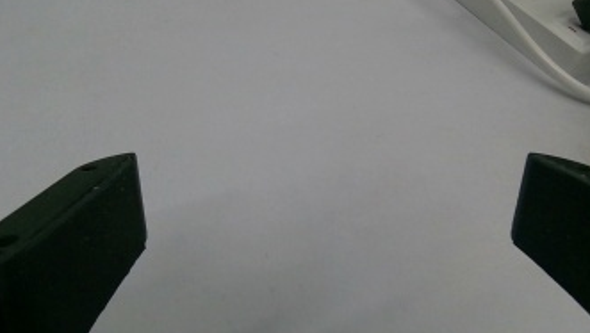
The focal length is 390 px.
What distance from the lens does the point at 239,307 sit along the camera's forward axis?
13.5cm

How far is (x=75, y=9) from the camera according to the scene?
0.738 ft

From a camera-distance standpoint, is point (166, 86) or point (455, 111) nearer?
point (166, 86)

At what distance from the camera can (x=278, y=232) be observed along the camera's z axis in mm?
155

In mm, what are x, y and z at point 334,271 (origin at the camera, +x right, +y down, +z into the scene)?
(15, 40, 148)

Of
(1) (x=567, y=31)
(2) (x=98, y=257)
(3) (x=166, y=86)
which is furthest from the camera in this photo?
(1) (x=567, y=31)

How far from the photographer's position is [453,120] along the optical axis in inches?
8.50

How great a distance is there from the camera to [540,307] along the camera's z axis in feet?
0.50

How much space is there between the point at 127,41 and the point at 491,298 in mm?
218

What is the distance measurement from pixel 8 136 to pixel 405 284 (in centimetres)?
17.4

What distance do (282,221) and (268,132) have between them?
5.0cm

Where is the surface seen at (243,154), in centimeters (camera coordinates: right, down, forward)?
(-2.4, -0.6, 17.8)

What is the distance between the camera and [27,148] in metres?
0.16

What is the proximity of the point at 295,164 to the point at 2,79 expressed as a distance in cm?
14.4

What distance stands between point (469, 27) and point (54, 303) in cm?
30.8

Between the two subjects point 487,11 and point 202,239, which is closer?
point 202,239

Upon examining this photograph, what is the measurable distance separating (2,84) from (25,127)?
0.105 ft

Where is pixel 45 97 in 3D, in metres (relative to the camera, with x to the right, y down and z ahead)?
(-0.116, -0.032, 0.180)

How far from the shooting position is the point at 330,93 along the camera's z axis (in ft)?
0.70

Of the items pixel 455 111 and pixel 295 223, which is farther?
pixel 455 111

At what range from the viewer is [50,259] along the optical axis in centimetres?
6.2

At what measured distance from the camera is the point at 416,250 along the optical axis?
160 millimetres

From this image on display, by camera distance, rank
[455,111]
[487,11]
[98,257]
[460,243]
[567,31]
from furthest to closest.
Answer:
1. [487,11]
2. [567,31]
3. [455,111]
4. [460,243]
5. [98,257]
